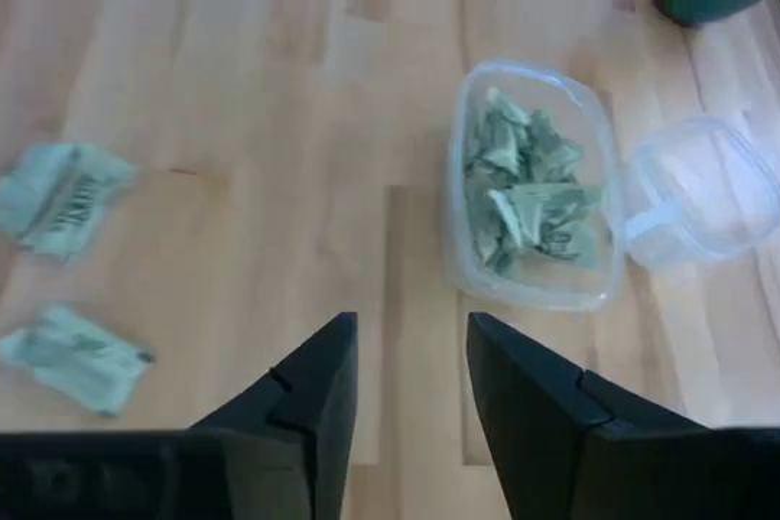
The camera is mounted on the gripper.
- If the gripper moves 3.2 in in the direction it points, is it still short of the container @ column 678, row 208, or not? Return JSON.
- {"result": true}
- which direction should the robot hand go, and how much, to face the pale Stevia packet @ column 78, row 358 straight on
Answer in inches. Return JSON. Use signs: + is right and down.
- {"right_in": -5.6, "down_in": 2.3}
- Is the container @ column 678, row 208 left or right of the robot hand? Return JSON.
- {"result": "right"}
